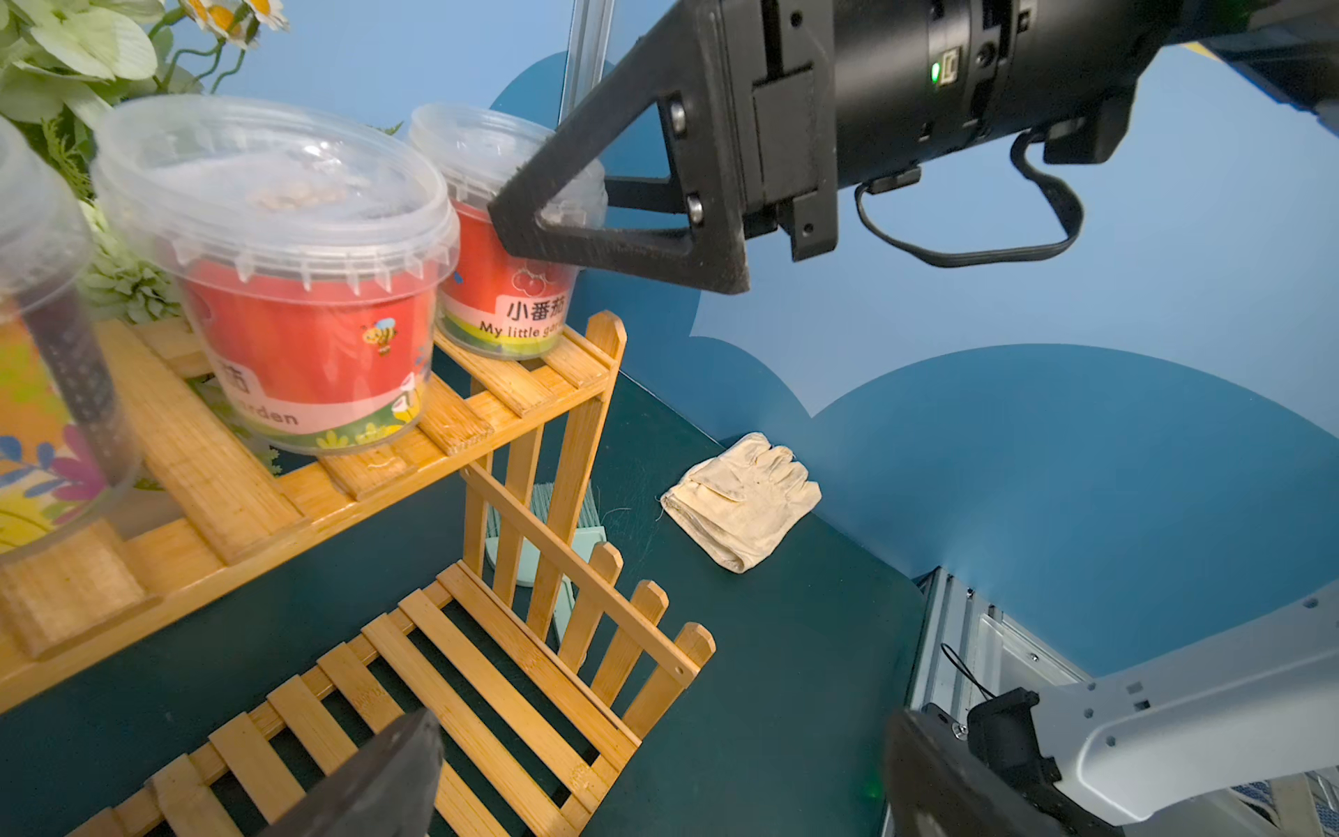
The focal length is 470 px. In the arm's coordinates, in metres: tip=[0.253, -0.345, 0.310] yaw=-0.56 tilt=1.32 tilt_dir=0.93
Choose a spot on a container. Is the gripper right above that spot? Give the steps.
Container: pixel (295, 216)
Spot straight below the gripper: below the image
Error right in the image ~ -0.097 m
Error up in the image ~ 0.074 m
Image right, in the arm's axes = (cos(yaw), sin(yaw)) = (cos(-0.56), sin(-0.56)) = (0.847, -0.531)
Image up, in the arm's axes = (-sin(yaw), cos(yaw)) = (0.531, 0.847)
Move = error right * image right + error up * image up = -0.097 * (0.847, -0.531) + 0.074 * (0.531, 0.847) = (-0.043, 0.114) m
New position = tip + move = (0.253, -0.345) + (-0.043, 0.114) = (0.210, -0.231) m
Length of the move = sqrt((-0.043)**2 + 0.114**2) = 0.122 m
Lined up (within 0.02 m)? 0.122 >= 0.02, so no
